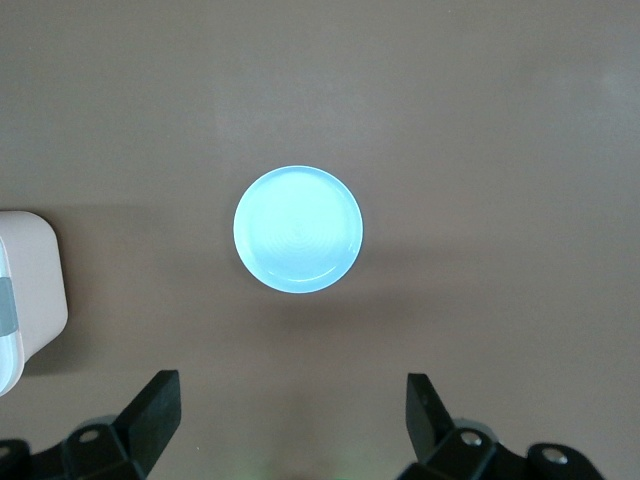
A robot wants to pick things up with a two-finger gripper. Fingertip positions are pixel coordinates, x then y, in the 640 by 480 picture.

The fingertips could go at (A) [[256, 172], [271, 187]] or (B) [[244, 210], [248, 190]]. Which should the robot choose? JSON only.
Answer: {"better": "A", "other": "too_narrow"}

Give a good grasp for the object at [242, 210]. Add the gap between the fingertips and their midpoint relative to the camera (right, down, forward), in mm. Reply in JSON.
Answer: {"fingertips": [[237, 195], [255, 206]], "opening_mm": 29, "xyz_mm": [-109, -59, 557]}

